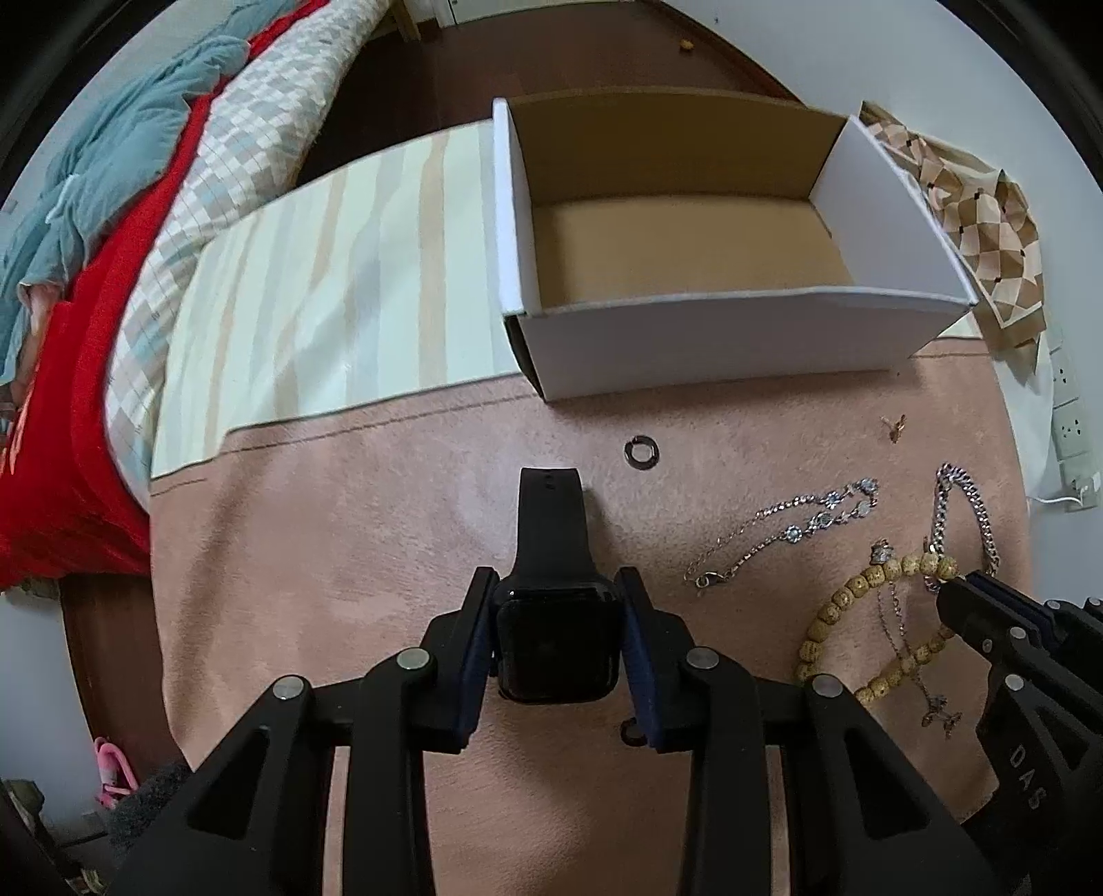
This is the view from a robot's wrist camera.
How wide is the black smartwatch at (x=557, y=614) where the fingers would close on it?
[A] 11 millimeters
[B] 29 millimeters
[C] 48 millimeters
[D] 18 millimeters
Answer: [B] 29 millimeters
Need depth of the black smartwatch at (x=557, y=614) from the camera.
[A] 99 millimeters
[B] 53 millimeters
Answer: [A] 99 millimeters
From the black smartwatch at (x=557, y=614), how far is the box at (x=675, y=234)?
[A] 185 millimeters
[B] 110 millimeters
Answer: [A] 185 millimeters
